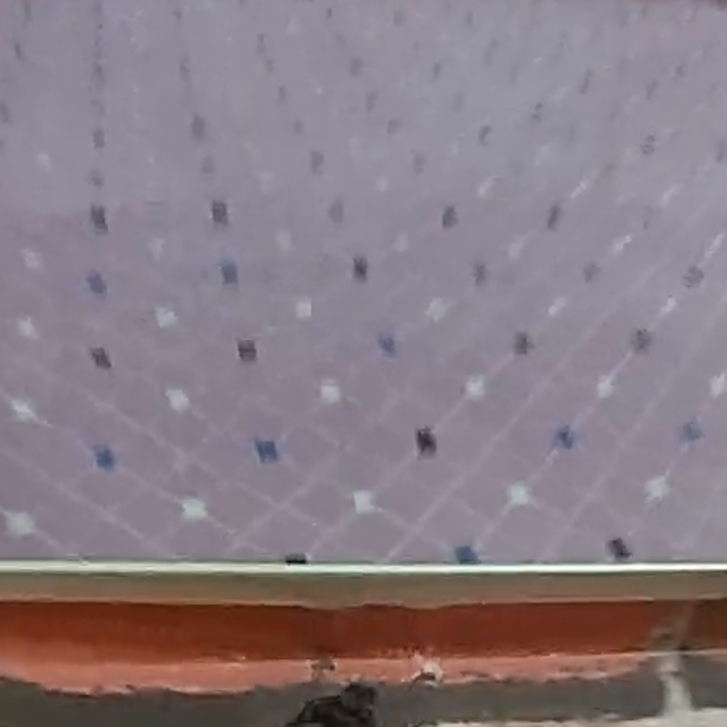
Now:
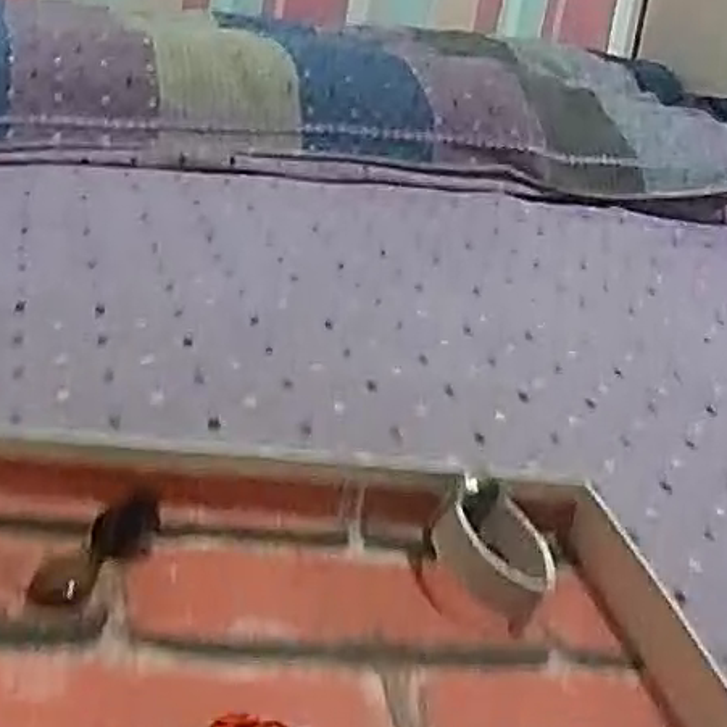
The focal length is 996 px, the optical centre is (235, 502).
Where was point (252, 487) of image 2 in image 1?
[519, 617]
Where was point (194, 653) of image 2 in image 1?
out of view
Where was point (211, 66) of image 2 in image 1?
out of view
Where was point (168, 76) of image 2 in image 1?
out of view
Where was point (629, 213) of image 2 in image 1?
out of view
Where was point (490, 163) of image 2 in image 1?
out of view
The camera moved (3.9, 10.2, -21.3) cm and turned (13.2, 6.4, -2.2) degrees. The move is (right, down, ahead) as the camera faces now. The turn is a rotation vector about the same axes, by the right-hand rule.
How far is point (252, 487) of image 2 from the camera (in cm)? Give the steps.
In image 1: (519, 617)
Lens distortion: too large to triangulate
Depth by eye ~ 47.0 cm
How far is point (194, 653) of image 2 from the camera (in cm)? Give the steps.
In image 1: out of view, so can't triangulate
Depth by eye ~ 38.6 cm
